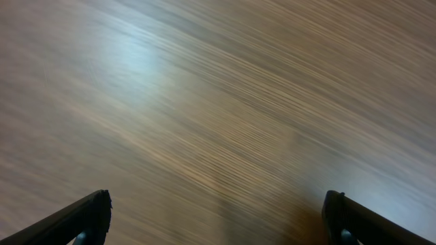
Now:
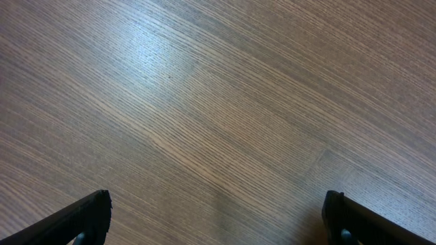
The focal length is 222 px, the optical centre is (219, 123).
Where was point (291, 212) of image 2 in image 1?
[283, 208]
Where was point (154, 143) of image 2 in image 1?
[145, 150]
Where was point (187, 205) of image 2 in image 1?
[181, 210]
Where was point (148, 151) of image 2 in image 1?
[139, 158]
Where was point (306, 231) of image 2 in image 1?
[302, 226]
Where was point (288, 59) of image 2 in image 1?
[269, 59]
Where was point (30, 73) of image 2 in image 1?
[20, 91]
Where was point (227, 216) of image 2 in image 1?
[222, 218]
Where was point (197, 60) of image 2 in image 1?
[183, 65]
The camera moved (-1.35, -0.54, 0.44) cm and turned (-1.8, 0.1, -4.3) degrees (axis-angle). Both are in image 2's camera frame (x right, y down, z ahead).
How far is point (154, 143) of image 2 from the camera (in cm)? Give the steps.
Same point in image 1: (145, 150)
Lens distortion: small
With the camera's turn undone = (145, 150) rotated by (1.8, -0.1, 4.3) degrees = (143, 137)
Disparity in x = 143 - 154 = -11 px
Pixels from centre = 143 - 219 = -76 px
Depth = (focal length · move right - pixels from centre · move ahead) / disparity = (222 · (-1.35) - (-76) · 0.44) / (-11) = (-299.7 - (-33.44)) / (-11) = -266.26 / (-11) = 24.2 cm
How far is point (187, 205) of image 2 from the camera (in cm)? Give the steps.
Same point in image 1: (181, 210)
Lens distortion: small
With the camera's turn undone = (181, 210) rotated by (1.8, -0.1, 4.3) degrees = (175, 199)
Disparity in x = 175 - 187 = -12 px
Pixels from centre = 175 - 219 = -44 px
Depth = (focal length · move right - pixels from centre · move ahead) / disparity = (222 · (-1.35) - (-44) · 0.44) / (-12) = (-299.7 - (-19.36)) / (-12) = -280.34 / (-12) = 23.4 cm
